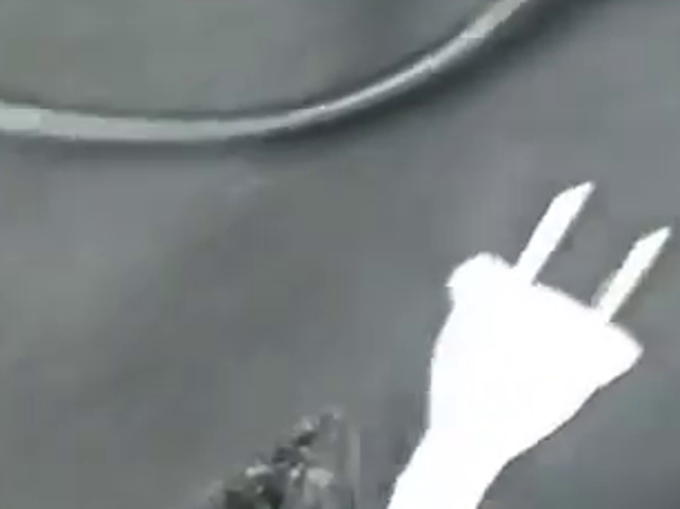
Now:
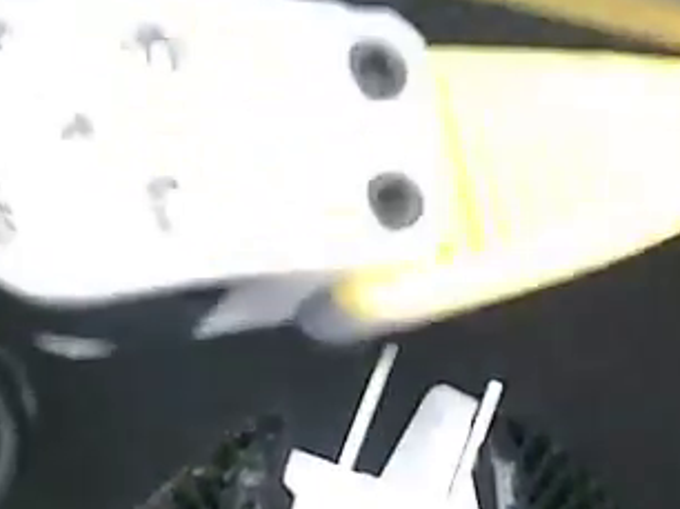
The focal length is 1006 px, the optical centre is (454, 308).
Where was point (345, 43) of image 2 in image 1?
moved
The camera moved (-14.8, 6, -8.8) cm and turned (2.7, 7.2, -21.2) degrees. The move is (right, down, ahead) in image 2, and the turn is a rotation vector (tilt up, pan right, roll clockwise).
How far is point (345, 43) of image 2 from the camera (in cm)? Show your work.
Same point in image 1: it moved, so can't triangulate
Depth by eye ≈ 7.5 cm
